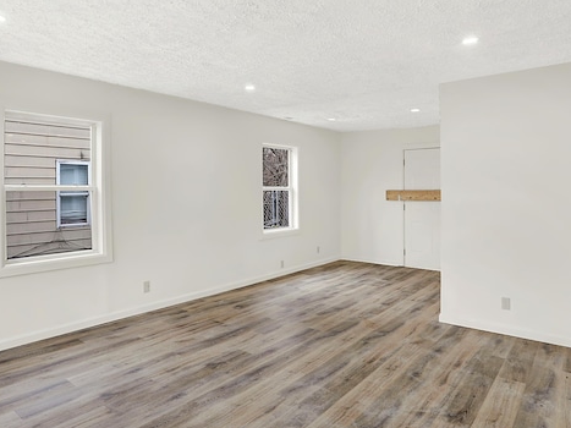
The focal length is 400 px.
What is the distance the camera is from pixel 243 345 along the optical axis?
353 centimetres

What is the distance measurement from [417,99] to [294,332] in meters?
3.04

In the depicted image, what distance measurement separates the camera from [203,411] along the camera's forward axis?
2.48 metres

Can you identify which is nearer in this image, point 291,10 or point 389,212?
point 291,10

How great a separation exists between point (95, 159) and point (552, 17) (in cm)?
393

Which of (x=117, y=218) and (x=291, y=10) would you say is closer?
(x=291, y=10)

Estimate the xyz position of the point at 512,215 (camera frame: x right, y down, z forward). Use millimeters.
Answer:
(2066, 11, 3778)

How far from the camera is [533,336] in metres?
3.74

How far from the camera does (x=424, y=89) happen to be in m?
4.35

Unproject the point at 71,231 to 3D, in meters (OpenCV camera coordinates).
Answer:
(-2.35, 0.19, 4.29)

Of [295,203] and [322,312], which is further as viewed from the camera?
[295,203]

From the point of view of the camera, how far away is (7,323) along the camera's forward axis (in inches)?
131

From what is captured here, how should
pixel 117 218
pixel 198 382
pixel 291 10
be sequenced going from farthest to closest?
pixel 117 218, pixel 198 382, pixel 291 10

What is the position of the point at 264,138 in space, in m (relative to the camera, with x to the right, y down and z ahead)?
(-0.32, -1.12, 5.92)

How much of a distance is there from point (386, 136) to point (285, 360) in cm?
501

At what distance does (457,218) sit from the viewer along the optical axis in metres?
4.06

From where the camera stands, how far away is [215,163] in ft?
16.9

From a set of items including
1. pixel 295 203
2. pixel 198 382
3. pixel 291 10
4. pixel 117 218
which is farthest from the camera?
pixel 295 203

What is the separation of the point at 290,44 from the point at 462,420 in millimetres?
2697

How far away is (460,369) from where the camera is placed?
3.12 m

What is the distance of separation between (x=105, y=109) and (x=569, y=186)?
14.2 ft

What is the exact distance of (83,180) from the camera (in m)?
4.19

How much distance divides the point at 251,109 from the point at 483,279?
135 inches
